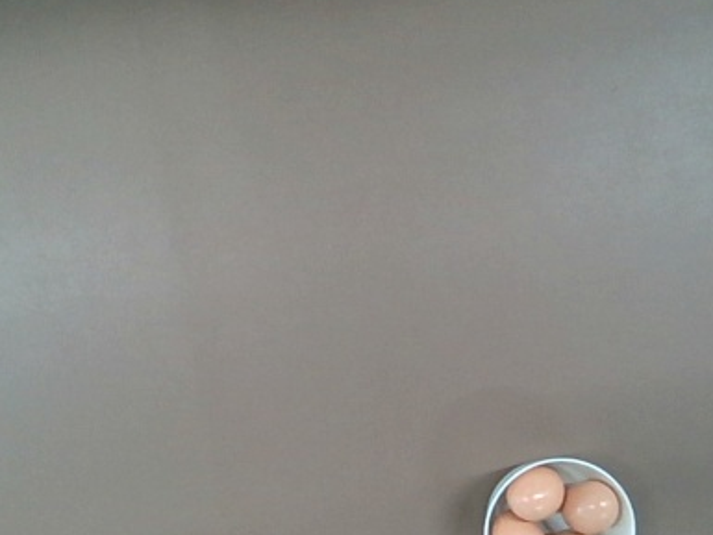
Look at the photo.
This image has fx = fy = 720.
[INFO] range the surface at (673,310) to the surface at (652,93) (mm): 178
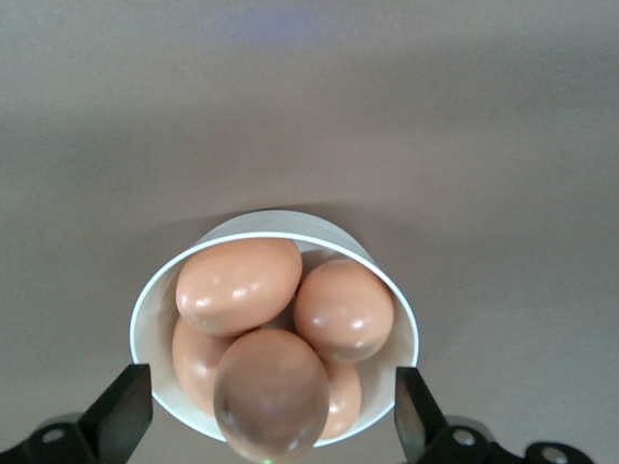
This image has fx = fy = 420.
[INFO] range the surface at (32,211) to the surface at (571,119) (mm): 244
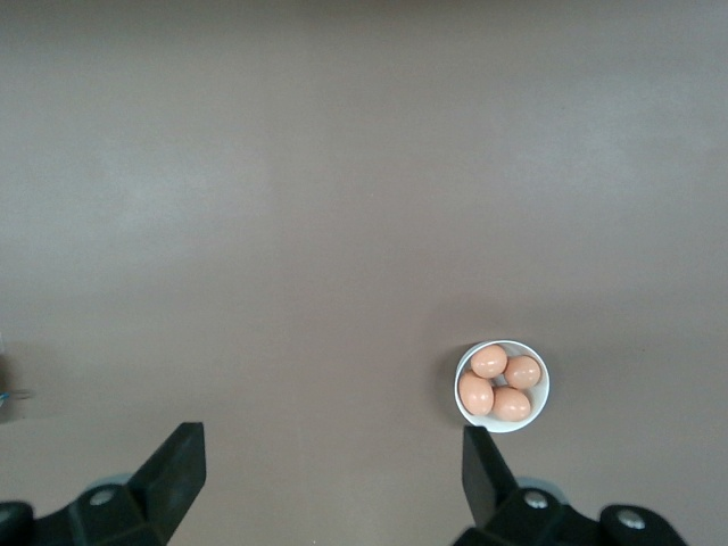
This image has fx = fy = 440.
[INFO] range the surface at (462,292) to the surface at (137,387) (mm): 448
